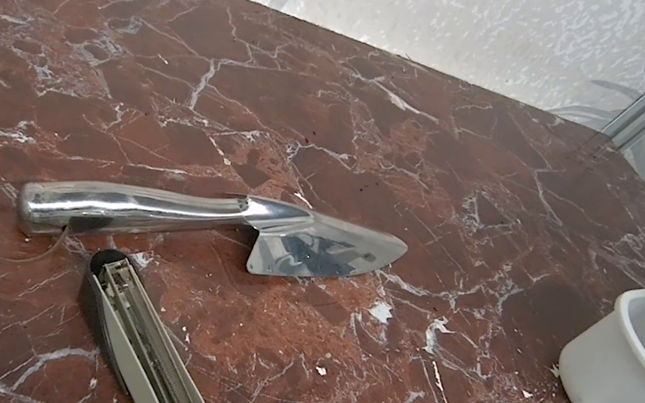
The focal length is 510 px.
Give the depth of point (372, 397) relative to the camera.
32 cm, roughly.
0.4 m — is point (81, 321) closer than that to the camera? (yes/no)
yes
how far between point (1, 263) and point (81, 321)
5 cm or so.
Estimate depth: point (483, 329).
It's 43 cm away.
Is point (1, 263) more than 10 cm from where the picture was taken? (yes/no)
yes
